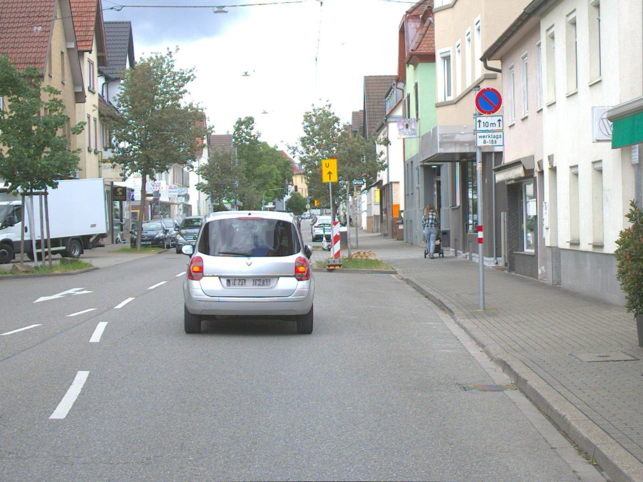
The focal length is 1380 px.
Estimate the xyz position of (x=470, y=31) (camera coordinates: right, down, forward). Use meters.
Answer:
(4.50, -6.30, 41.56)

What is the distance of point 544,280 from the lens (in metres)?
27.7

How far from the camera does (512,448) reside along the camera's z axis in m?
9.08

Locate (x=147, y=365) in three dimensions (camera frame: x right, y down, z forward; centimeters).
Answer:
(-176, 125, 1390)

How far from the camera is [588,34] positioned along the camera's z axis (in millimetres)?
23284

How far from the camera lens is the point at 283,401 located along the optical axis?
1133 centimetres

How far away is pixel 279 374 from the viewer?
43.3 feet

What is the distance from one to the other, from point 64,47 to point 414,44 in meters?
16.2

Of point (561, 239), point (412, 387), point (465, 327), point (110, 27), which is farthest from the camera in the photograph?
point (110, 27)

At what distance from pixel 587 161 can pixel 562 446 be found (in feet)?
46.6

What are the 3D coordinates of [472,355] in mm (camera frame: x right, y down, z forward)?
(1668, 1255, 15234)

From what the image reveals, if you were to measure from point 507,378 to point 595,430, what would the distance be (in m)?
3.84

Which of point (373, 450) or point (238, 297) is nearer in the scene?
point (373, 450)

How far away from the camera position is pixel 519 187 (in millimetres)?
32376

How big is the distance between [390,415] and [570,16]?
15028mm

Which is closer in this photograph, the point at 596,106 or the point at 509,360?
the point at 509,360

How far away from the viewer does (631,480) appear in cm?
776

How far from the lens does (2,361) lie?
14.4m

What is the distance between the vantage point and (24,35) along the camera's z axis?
58062 mm

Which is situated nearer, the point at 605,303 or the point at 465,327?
the point at 465,327

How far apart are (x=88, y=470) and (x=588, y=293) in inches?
622

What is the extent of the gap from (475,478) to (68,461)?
2.54 m

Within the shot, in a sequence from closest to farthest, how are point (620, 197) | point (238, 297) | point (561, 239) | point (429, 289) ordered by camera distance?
1. point (238, 297)
2. point (620, 197)
3. point (561, 239)
4. point (429, 289)
